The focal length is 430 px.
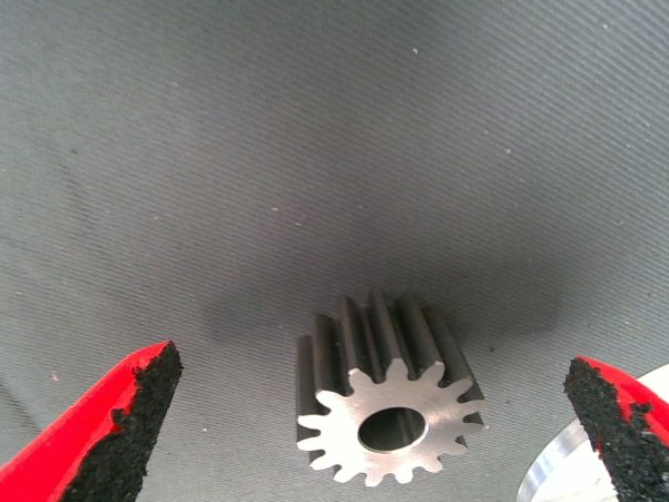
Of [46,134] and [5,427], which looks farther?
[5,427]

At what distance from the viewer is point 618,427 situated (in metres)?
0.077

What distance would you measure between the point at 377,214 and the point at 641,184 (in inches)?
2.34

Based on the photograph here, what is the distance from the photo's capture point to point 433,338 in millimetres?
94

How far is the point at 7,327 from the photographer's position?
98mm

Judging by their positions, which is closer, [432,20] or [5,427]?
[432,20]

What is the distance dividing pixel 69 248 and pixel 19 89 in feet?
0.103

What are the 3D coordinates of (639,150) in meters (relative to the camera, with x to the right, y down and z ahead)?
(0.065, -0.021, 0.091)

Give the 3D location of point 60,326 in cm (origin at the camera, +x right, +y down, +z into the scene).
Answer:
(-6.4, 1.8, 9.9)

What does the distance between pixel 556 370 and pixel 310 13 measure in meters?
0.112

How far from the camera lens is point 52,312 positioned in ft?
0.319

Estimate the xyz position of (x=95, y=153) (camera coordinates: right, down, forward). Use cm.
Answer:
(-4.5, -1.8, 8.1)

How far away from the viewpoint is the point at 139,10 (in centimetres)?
7.0

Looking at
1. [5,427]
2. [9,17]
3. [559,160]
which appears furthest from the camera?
[5,427]

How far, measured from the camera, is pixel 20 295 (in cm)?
9.4

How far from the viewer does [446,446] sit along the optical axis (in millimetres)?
92

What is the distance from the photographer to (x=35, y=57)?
0.238 ft

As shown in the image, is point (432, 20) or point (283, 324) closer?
point (432, 20)

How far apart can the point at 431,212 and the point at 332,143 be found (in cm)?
2.6

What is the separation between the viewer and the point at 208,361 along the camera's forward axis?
109mm

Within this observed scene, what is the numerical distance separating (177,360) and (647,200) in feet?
0.363

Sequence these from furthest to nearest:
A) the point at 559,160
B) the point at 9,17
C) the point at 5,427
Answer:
the point at 5,427
the point at 559,160
the point at 9,17

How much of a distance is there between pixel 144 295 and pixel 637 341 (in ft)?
0.431
